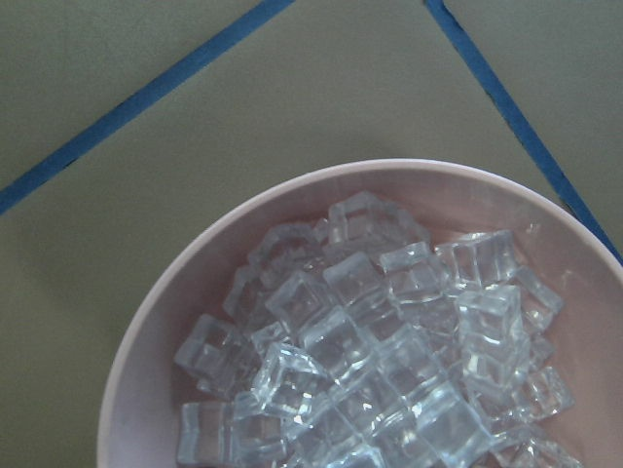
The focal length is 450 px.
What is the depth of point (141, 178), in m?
0.24
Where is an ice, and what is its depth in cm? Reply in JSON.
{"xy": [204, 446], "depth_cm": 19.8}
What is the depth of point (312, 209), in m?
0.19
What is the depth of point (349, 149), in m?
0.25
